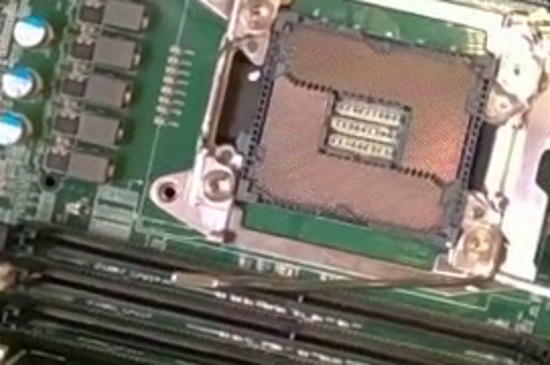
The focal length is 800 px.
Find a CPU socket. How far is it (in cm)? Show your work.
Location: (333, 120)
Edges: (210, 95), (537, 167)
Size in pixels = sqrt((537 - 210)^2 + (167 - 95)^2) = 335 px
True size ≈ 8.6 cm
Distance from the camera = focal length * true size / size in pixels = 800 * 8.6 / 335 = 20.5 cm
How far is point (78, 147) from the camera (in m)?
0.217
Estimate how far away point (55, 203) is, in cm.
21.8
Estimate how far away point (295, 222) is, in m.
0.215
